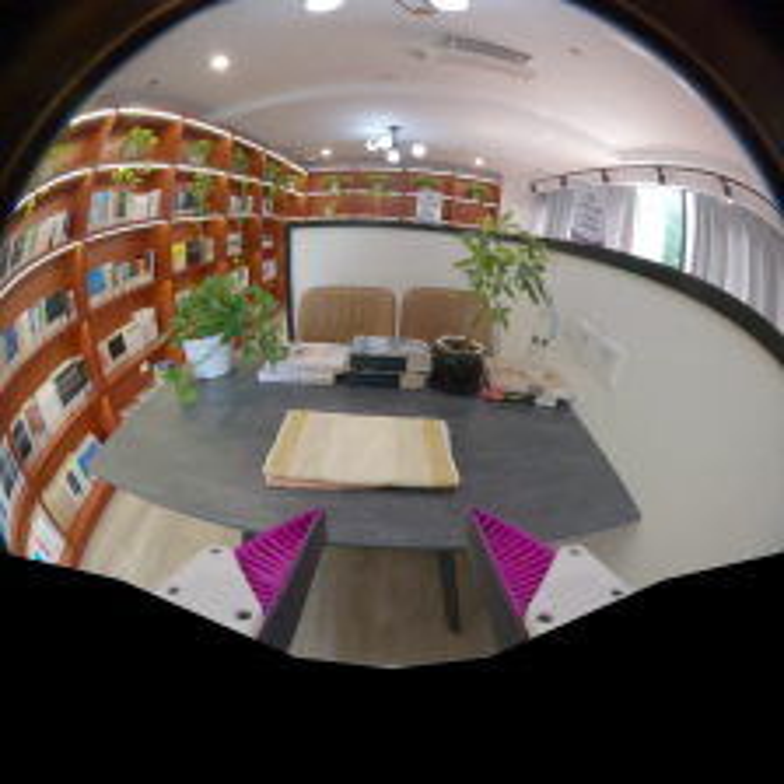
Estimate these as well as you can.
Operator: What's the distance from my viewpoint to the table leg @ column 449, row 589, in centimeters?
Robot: Roughly 76 centimeters
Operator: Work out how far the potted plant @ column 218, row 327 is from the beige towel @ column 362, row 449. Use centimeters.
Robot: Roughly 52 centimeters
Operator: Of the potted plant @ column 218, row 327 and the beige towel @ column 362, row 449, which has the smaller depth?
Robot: The beige towel
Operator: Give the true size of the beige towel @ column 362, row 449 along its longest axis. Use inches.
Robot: Roughly 13 inches
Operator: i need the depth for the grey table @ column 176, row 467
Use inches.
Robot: Roughly 19 inches
